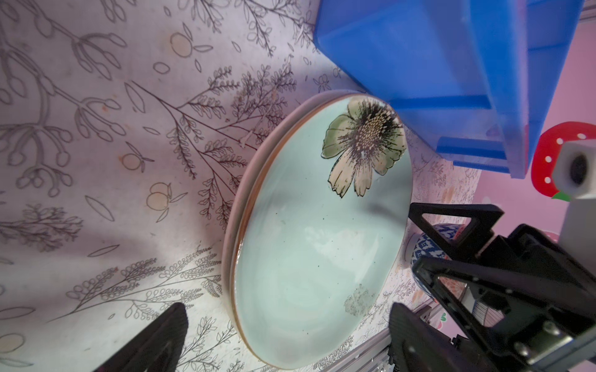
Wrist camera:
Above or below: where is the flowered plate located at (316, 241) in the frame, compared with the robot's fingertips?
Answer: above
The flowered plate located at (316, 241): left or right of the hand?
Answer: right
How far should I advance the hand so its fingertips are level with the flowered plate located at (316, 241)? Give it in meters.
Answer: 0.068m
